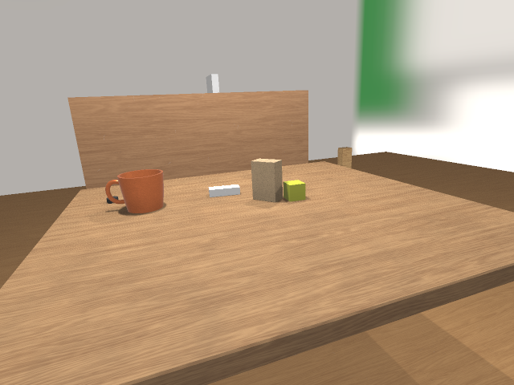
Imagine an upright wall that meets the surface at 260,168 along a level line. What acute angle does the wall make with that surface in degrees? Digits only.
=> 0
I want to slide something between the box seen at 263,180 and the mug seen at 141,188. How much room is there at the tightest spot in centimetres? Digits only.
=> 20.6
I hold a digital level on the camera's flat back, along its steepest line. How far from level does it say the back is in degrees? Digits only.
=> 74
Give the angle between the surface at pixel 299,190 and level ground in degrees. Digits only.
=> 90
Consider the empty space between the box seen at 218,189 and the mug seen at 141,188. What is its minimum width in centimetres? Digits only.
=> 11.1
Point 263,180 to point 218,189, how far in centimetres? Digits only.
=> 13.4
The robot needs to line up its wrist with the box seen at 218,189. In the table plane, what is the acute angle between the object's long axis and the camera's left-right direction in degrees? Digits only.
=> 11
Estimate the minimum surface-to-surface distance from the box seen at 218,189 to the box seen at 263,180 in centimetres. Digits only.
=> 5.5
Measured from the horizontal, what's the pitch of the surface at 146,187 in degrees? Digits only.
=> 84
